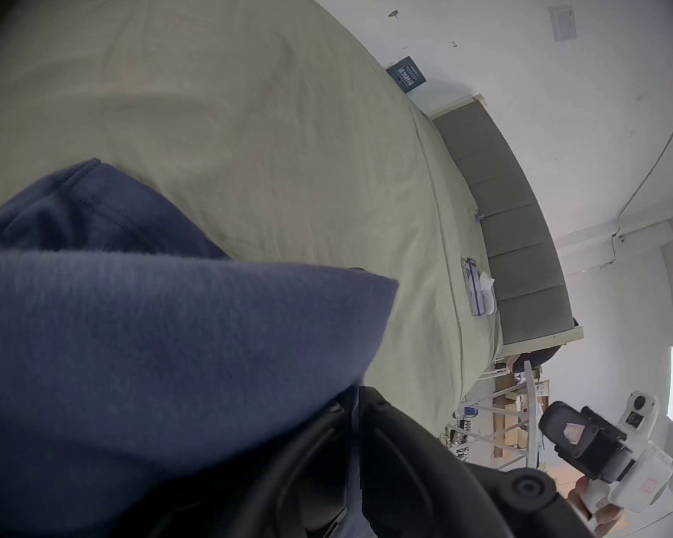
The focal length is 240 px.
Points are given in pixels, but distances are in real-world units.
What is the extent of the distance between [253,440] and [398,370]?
150 millimetres

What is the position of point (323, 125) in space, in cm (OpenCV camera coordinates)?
(-1.4, -12.9, 19.5)

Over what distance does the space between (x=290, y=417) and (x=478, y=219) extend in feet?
3.112

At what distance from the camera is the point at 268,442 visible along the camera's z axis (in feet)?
0.220

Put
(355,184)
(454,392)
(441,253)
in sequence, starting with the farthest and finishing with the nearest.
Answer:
1. (441,253)
2. (454,392)
3. (355,184)

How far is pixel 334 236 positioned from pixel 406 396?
0.495ft

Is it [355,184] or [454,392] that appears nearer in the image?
[355,184]

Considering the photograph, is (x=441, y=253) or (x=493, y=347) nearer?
(x=441, y=253)

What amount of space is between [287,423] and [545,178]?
1665 mm

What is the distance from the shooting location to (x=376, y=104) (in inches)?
14.16

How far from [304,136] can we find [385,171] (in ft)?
0.459

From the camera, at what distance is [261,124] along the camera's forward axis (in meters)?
0.136

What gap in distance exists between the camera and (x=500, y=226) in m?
0.764

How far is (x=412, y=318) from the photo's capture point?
0.234 m

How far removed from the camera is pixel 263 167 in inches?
5.10

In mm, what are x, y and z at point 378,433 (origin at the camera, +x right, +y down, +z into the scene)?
(14, 57, 70)

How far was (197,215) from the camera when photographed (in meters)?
0.093

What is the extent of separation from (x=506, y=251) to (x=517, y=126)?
103.1 cm

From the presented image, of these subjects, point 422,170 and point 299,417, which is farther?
point 422,170

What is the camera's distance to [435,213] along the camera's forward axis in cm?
42.9

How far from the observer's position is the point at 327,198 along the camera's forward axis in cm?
17.1

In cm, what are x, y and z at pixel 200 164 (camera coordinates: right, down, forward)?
(-6.5, -5.0, 9.8)

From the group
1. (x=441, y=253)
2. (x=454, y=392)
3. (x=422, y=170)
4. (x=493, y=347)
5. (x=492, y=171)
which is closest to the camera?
(x=454, y=392)
